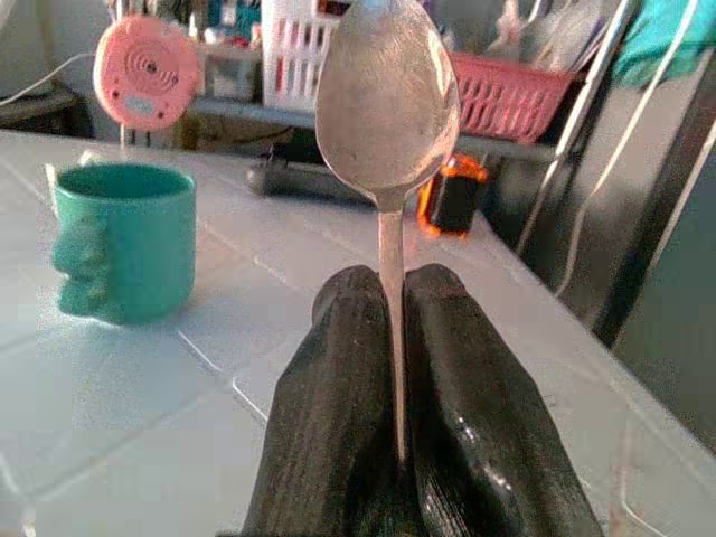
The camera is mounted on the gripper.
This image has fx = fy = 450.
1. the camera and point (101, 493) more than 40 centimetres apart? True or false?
false
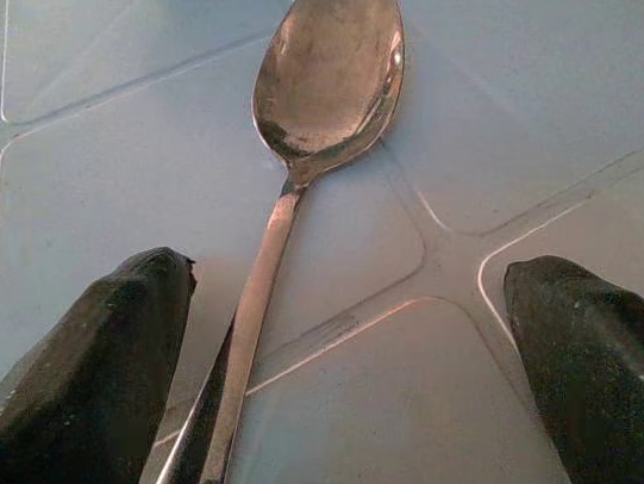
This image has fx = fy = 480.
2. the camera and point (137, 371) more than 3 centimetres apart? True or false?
true
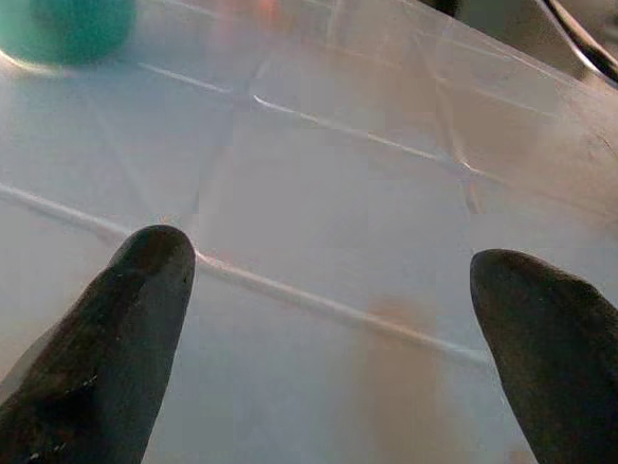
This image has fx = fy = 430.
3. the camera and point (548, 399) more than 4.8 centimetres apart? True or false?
true
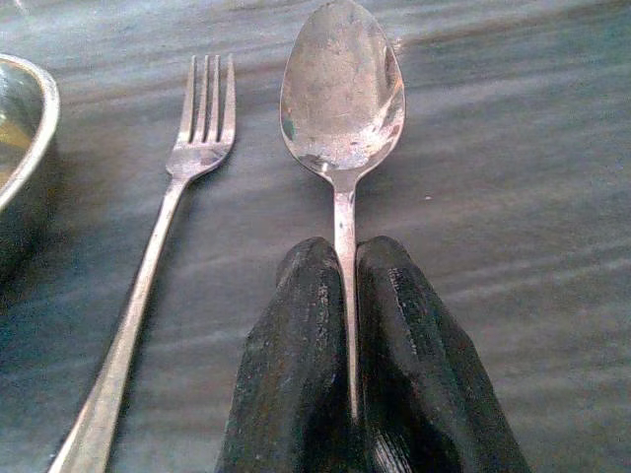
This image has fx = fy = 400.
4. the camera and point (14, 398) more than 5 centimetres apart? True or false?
true
